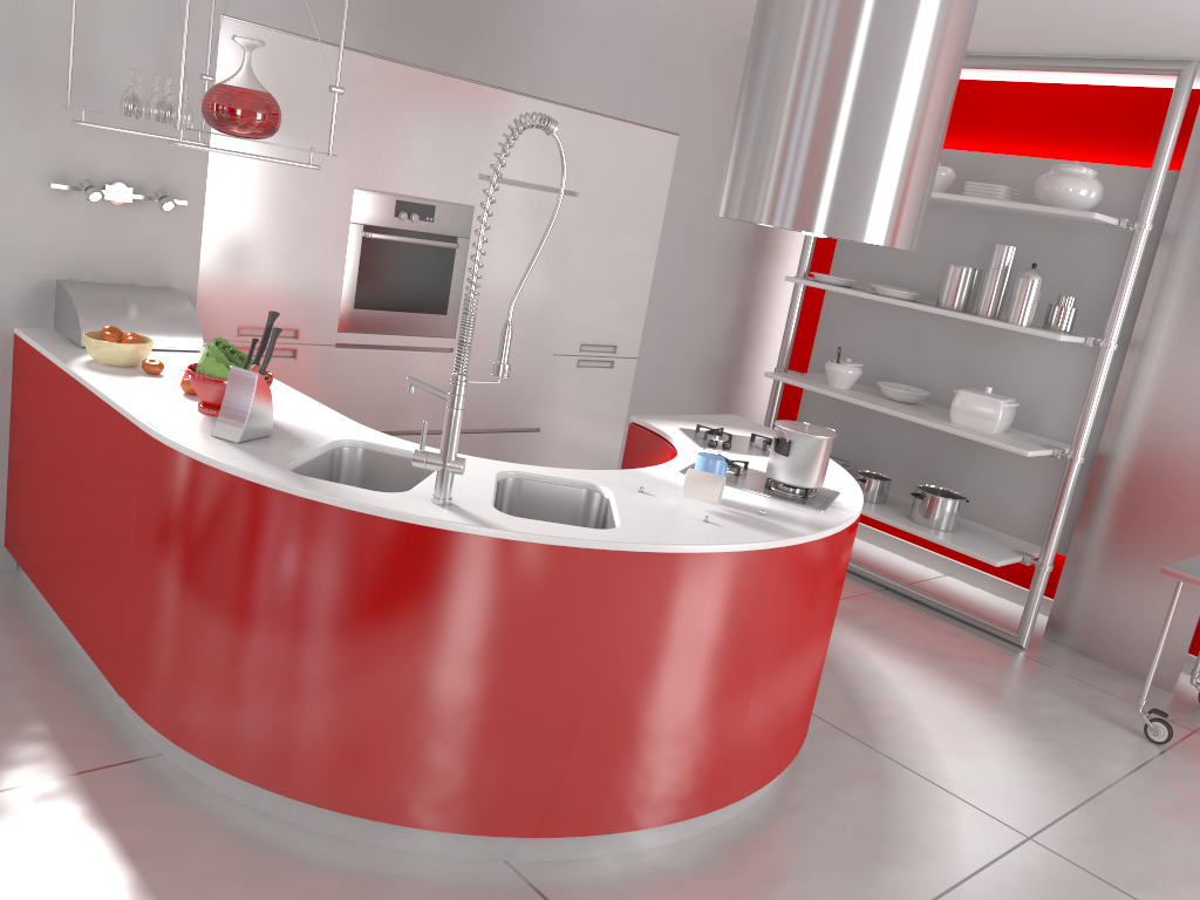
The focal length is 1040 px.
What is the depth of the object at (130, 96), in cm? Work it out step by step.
Endpoints: (132, 68), (132, 118)
Actual size ≈ 15.0 cm
Size in the image = 118 - 68 = 50 px
Distance from the camera = focal length * actual size / size in the image = 1040 * 15.0 / 50 = 312.0 cm
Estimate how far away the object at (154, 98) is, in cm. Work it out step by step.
Endpoints: (157, 74), (152, 121)
Actual size ≈ 14.6 cm
Size in the image = sqrt((157 - 152)^2 + (121 - 74)^2) = 47 px
Distance from the camera = focal length * actual size / size in the image = 1040 * 14.6 / 47 = 323.1 cm
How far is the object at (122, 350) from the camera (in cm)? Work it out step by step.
Endpoints: (82, 342), (152, 349)
Actual size ≈ 22.1 cm
Size in the image = sqrt((152 - 82)^2 + (349 - 342)^2) = 70 px
Distance from the camera = focal length * actual size / size in the image = 1040 * 22.1 / 70 = 328.3 cm
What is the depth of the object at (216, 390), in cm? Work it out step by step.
Endpoints: (186, 374), (270, 385)
Actual size ≈ 23.7 cm
Size in the image = sqrt((270 - 186)^2 + (385 - 374)^2) = 85 px
Distance from the camera = focal length * actual size / size in the image = 1040 * 23.7 / 85 = 290.0 cm
